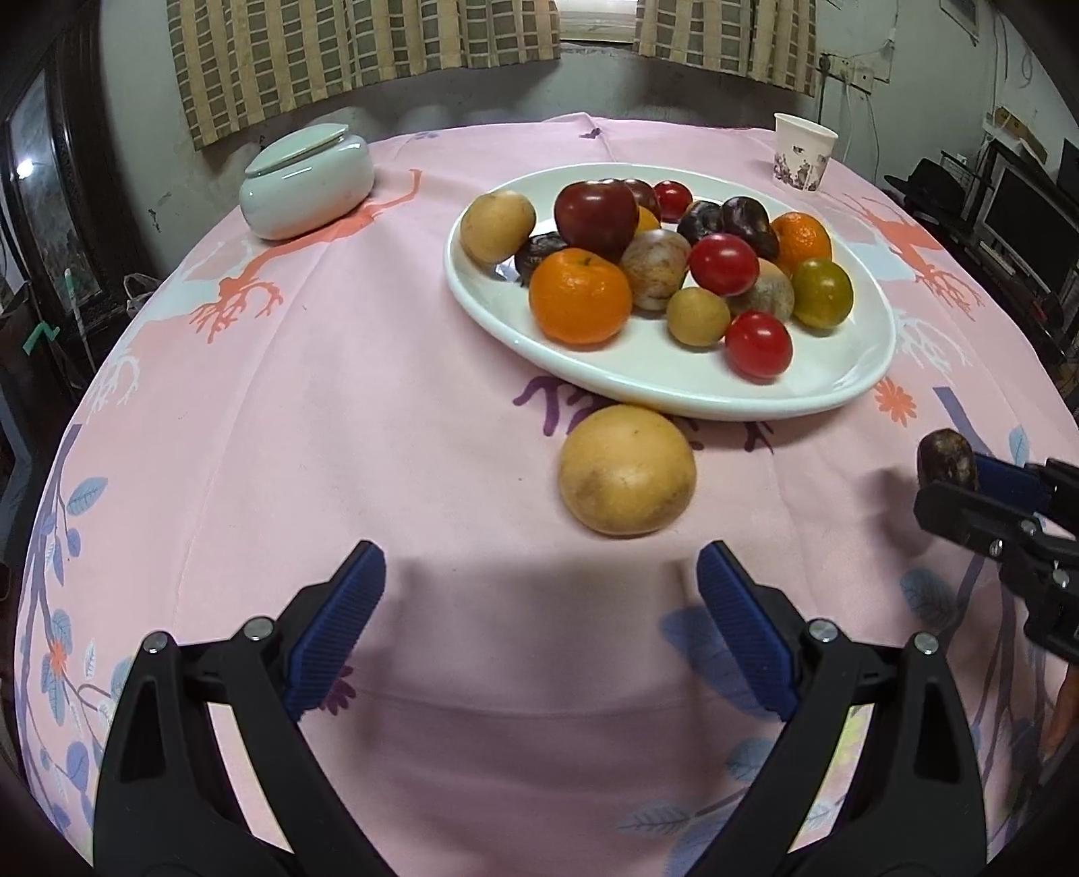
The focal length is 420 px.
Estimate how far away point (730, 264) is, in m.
0.157
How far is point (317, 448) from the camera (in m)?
0.162
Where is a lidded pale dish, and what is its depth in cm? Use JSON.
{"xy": [307, 181], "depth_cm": 26.6}
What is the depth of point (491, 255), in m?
0.195
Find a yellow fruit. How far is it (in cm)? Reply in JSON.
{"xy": [628, 469], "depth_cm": 12.0}
